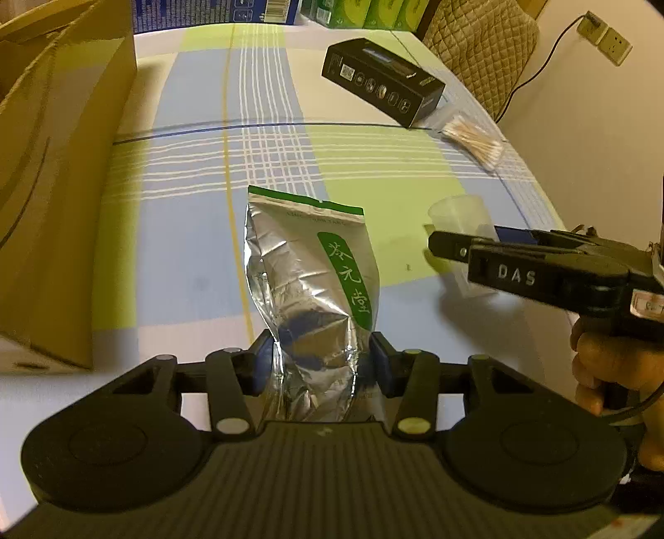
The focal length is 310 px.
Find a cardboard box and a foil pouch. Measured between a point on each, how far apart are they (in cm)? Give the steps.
Cardboard box: pixel (384, 12), depth ≈ 42.8 cm
Foil pouch: pixel (310, 263), depth ≈ 14.5 cm
Offset in the image plane ≈ 48.1 cm
Depth offset = 42.8 − 14.5 = 28.3 cm
Distance = √(offset in the image plane² + depth offset²) = √(48.1² + 28.3²) = 55.8 cm
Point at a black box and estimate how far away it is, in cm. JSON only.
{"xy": [397, 86], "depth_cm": 28.3}
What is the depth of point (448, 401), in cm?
18.2
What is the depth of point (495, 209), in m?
0.288
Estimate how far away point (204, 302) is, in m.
0.180
